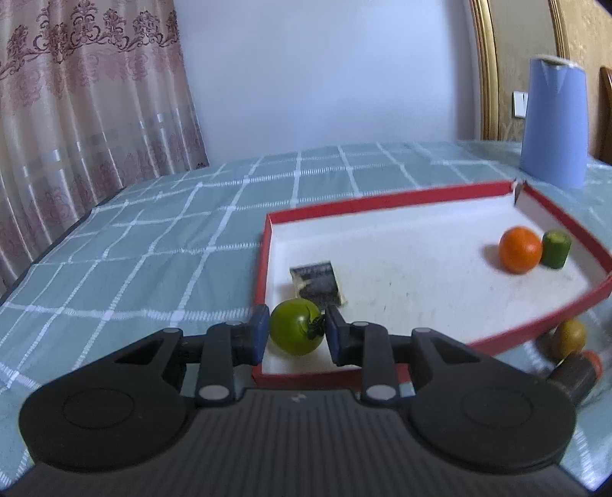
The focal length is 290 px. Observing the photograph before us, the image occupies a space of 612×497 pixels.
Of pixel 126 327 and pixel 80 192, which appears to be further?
pixel 80 192

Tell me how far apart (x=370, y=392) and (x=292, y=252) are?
0.727 ft

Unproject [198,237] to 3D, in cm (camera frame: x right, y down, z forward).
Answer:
(-12.4, -0.5, 33.7)

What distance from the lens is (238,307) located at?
0.224 m

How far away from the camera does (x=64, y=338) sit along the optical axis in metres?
0.203

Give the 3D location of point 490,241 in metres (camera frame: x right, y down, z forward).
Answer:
(0.195, -0.001, 0.243)

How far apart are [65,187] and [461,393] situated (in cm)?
102.5

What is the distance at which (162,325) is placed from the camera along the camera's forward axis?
214 millimetres

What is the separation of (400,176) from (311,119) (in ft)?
2.515

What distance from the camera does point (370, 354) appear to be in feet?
0.261

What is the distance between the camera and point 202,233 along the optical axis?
34.6cm

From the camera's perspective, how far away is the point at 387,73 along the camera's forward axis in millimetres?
892

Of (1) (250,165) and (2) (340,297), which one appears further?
(1) (250,165)

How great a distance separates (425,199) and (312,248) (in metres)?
0.136

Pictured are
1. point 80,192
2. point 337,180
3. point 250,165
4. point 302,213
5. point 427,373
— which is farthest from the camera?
point 80,192

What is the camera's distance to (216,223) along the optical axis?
36.4 centimetres

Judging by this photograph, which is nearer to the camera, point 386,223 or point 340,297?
point 340,297

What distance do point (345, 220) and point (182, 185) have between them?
15.50 inches

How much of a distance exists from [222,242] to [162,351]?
0.248 m

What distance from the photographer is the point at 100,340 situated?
20.2cm

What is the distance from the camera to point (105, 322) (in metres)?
0.222

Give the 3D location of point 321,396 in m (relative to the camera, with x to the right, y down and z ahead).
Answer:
(0.005, 0.036, 0.060)

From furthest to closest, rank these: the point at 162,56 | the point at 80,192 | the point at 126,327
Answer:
the point at 162,56, the point at 80,192, the point at 126,327
